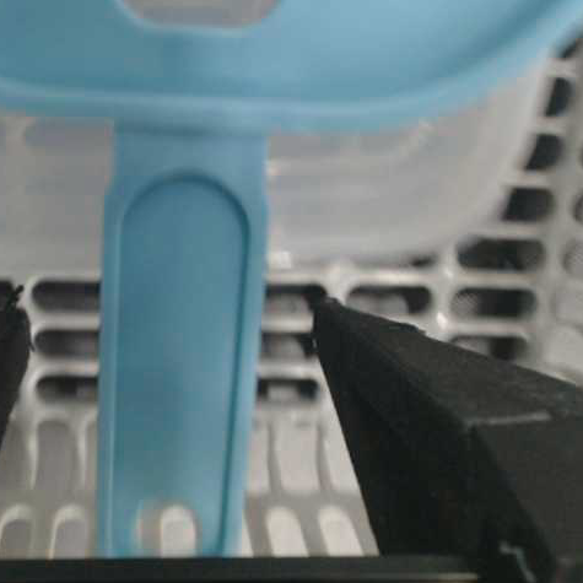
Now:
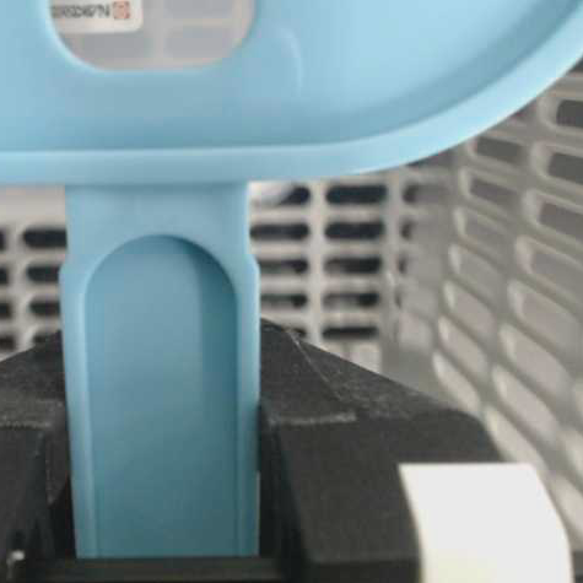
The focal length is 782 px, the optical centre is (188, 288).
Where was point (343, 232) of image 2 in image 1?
[484, 255]
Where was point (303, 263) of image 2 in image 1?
[422, 294]
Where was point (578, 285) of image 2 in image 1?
out of view
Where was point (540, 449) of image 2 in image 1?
out of view
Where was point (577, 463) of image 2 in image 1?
out of view
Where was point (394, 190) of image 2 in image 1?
[571, 202]
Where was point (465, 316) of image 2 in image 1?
out of view
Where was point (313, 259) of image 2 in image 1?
[440, 292]
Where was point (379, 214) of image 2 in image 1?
[544, 234]
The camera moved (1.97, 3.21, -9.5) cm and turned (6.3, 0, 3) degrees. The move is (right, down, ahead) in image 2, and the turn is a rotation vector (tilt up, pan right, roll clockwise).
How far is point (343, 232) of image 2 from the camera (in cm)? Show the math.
Same point in image 1: (484, 255)
Lens distortion: small
With the camera's turn undone = (484, 255) rotated by (-6.3, 0, -3) degrees = (484, 326)
Disparity in x = 484 - 343 = 141 px
Pixels from centre = 484 - 188 = 296 px
Depth = (focal length · move right - pixels from centre · move ahead) / disparity = (782 · 1.97 - 296 · (-9.5)) / 141 = (1540.54 - (-2812)) / 141 = 4352.54 / 141 = 30.9 cm
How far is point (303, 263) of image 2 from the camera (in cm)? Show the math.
Same point in image 1: (422, 294)
Lens distortion: small
With the camera's turn undone = (422, 294) rotated by (-6.3, 0, -3) degrees = (426, 368)
Disparity in x = 426 - 303 = 123 px
Pixels from centre = 426 - 188 = 238 px
Depth = (focal length · move right - pixels from centre · move ahead) / disparity = (782 · 1.97 - 238 · (-9.5)) / 123 = (1540.54 - (-2261)) / 123 = 3801.54 / 123 = 30.9 cm
